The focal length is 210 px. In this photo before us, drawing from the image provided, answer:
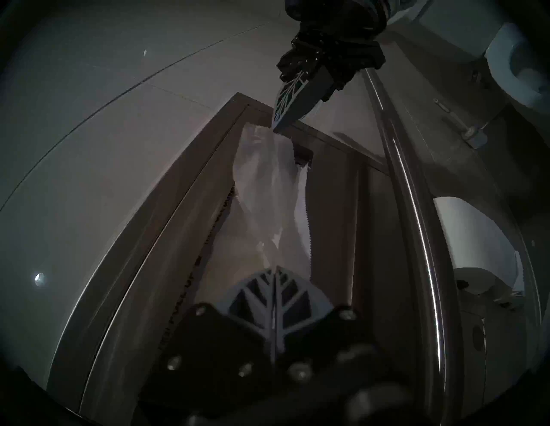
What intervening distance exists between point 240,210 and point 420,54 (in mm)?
1120

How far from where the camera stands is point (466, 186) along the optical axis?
49.6 cm

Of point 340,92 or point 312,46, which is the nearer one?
point 312,46

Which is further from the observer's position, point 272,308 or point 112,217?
point 112,217

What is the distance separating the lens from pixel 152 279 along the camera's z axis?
0.134 meters

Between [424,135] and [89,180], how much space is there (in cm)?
77.8

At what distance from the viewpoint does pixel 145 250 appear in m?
0.142

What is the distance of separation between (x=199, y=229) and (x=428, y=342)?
19.5 centimetres

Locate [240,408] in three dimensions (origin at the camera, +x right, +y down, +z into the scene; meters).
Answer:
(-0.008, 0.046, 0.042)

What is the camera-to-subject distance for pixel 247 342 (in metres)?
0.064

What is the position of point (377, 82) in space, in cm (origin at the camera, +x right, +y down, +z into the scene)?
(23.3, -29.8, 43.0)

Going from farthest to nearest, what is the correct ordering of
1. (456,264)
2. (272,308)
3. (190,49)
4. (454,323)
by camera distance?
(190,49) → (456,264) → (454,323) → (272,308)

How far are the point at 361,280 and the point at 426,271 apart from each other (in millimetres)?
61

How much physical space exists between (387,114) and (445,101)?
0.922m

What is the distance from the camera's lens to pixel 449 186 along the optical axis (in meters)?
0.436

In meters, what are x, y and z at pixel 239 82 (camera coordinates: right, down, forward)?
(-0.058, -0.223, 0.334)

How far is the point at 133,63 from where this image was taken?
267mm

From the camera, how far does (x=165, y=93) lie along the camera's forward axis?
0.252 meters

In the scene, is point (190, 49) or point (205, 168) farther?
point (190, 49)

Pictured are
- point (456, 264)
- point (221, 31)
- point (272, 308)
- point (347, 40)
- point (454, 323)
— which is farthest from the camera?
point (221, 31)

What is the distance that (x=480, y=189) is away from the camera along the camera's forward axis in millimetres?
554

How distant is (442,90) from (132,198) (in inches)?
50.14

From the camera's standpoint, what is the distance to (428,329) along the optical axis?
0.440ft
